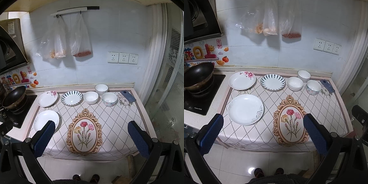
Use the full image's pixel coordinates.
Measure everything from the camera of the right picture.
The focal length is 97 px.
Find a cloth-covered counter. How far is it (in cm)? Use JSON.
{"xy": [318, 104], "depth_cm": 56.0}
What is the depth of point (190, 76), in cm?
63.2
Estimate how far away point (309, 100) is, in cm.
59.1
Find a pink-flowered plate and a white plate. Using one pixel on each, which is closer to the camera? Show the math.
Pink-flowered plate: at (242, 81), depth ≈ 72.5 cm
White plate: at (245, 109), depth ≈ 53.8 cm
Compare the depths: 53.8 < 72.5
Answer: white plate
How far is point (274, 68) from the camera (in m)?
0.78
